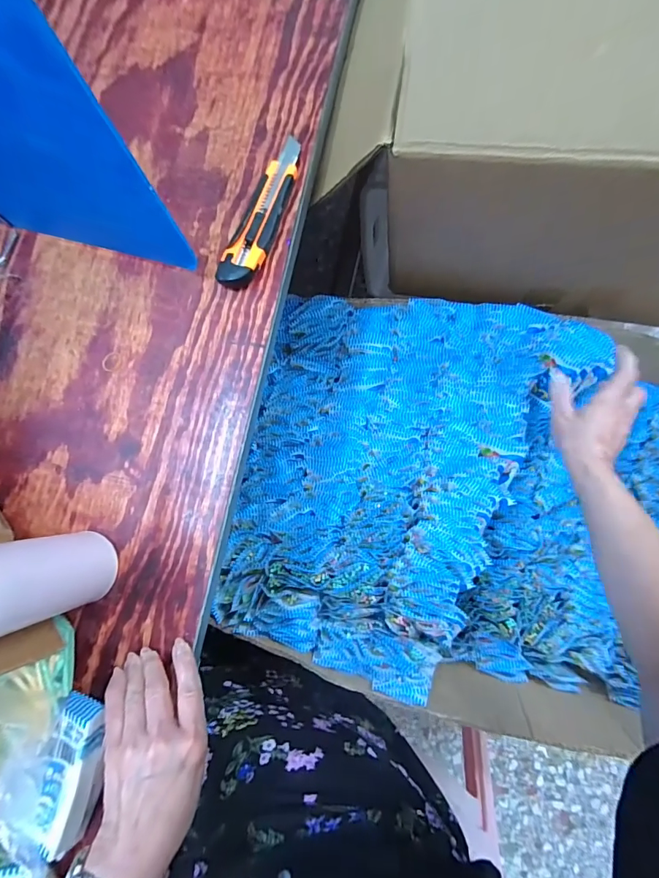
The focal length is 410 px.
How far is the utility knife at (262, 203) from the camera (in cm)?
42.3
